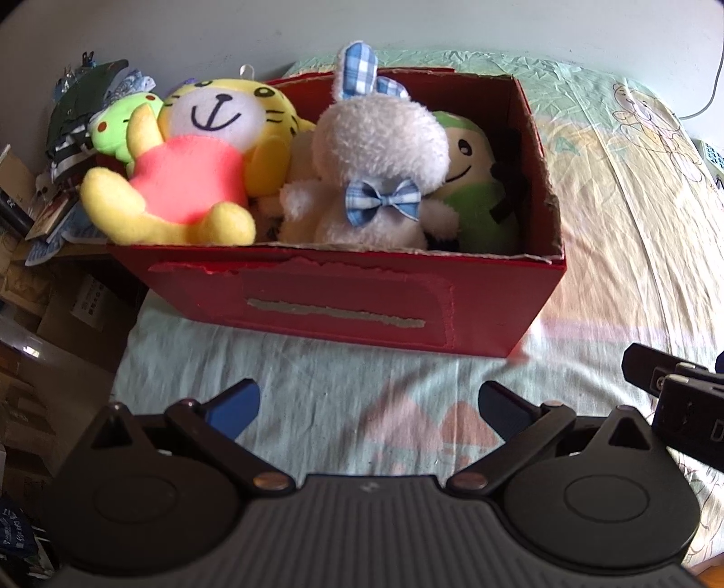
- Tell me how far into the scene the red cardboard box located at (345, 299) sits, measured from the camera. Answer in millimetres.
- approx. 197mm
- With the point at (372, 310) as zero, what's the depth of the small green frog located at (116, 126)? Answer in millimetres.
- approx. 140mm
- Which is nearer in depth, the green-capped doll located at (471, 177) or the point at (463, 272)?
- the point at (463, 272)
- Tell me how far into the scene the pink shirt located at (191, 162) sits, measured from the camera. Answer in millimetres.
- approx. 186mm
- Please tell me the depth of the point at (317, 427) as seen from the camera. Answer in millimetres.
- approx. 237mm
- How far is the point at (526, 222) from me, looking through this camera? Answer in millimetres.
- approx. 193mm
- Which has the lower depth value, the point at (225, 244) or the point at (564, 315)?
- the point at (225, 244)
